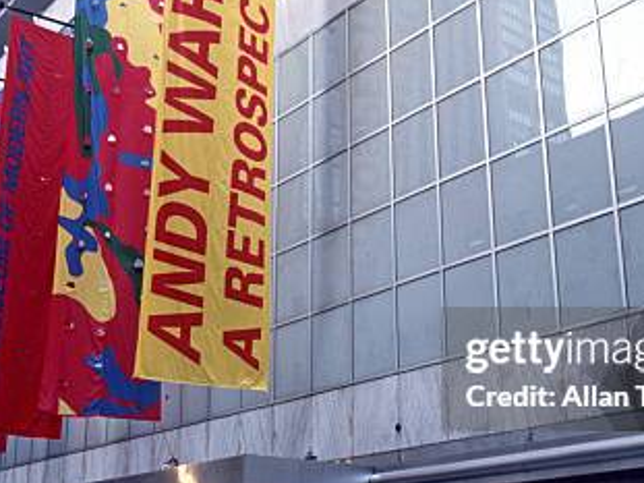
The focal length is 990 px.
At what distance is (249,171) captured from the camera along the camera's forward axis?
19179 millimetres

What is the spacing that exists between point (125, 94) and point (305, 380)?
7373 mm

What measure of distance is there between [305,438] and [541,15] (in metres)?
9.62

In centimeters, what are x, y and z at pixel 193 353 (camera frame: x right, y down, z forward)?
(-221, 192, 1707)

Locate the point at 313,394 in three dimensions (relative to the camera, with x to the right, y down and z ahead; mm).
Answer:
(-174, 3214, 20793)

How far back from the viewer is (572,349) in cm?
1587

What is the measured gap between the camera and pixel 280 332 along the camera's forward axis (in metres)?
22.5

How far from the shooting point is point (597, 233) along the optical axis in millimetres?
15969

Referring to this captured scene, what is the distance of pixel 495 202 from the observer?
18.0 meters

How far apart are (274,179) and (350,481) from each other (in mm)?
8804

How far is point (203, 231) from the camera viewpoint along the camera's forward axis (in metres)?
18.1

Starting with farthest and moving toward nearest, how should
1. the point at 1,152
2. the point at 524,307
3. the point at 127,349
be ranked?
the point at 1,152
the point at 127,349
the point at 524,307

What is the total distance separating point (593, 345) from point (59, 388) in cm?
1021

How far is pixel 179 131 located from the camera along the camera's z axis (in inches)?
719

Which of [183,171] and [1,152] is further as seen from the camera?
[1,152]

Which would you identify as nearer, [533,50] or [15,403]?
[533,50]

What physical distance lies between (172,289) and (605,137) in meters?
7.73

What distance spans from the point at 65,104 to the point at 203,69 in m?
7.68

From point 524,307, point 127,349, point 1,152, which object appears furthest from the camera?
point 1,152

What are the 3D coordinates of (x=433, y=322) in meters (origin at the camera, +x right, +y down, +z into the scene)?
(2.09, 1.51, 18.48)

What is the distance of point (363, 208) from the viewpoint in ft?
69.3

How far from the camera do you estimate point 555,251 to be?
16608 millimetres

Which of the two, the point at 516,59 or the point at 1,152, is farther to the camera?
the point at 1,152
